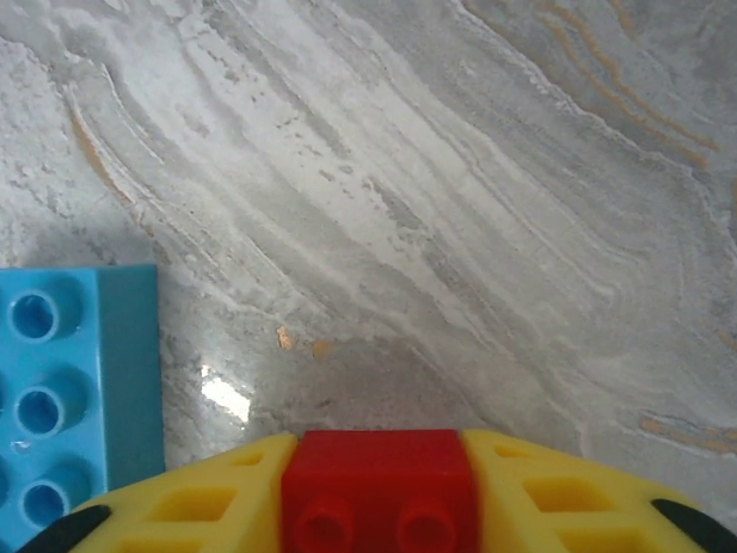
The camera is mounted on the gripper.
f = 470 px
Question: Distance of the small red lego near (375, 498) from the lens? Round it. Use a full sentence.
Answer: The range from the camera to the small red lego near (375, 498) is 7 centimetres.

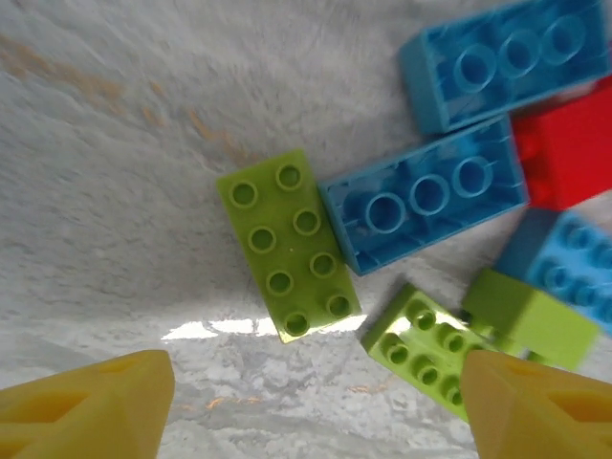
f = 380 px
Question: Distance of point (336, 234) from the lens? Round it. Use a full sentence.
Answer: The range from the camera to point (336, 234) is 13 centimetres.

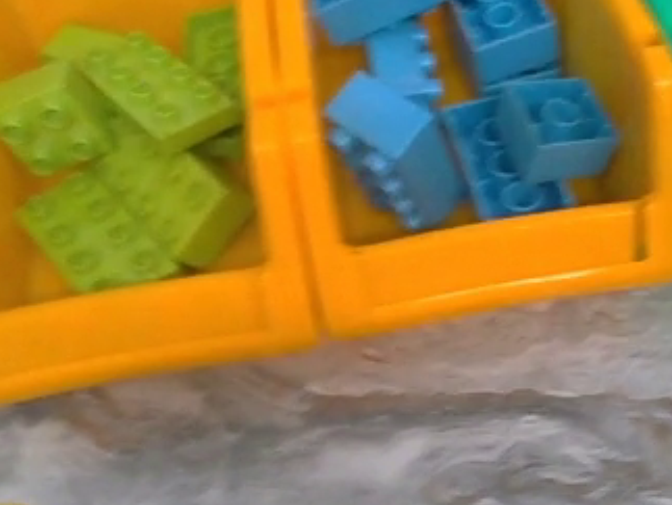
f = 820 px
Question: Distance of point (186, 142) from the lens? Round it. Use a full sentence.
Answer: The range from the camera to point (186, 142) is 30 centimetres.

